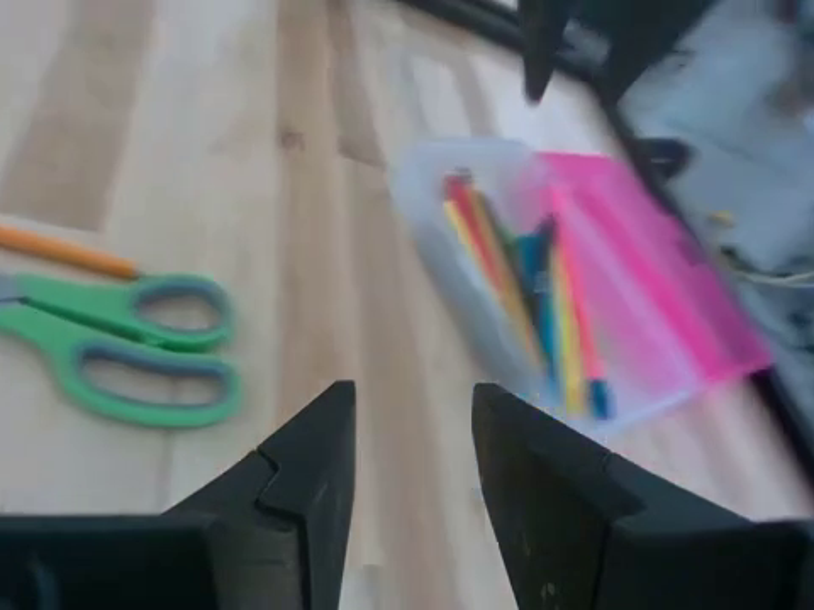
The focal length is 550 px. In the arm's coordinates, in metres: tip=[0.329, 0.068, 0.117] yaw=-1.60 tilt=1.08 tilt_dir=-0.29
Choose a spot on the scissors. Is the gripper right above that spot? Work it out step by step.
Scissors: at (99, 339)
Spot straight below the gripper: (231, 554)
Error right in the image ≈ -0.068 m
Error up in the image ≈ 0.073 m
Image right, in the arm's axes = (cos(yaw), sin(yaw)) = (cos(-1.60), sin(-1.60)) = (-0.029, -1.000)
Image up, in the arm's axes = (-sin(yaw), cos(yaw)) = (1.000, -0.029)
Move = error right · image right + error up · image up = -0.068 · (-0.029, -1.000) + 0.073 · (1.000, -0.029) = (0.075, 0.066) m
Target = tip + move = (0.329, 0.068) + (0.075, 0.066) = (0.404, 0.134) m
Distance to move = √(0.075² + 0.066²) = 0.100 m
Lined up (within 0.02 m)? 0.100 ≥ 0.02, so no
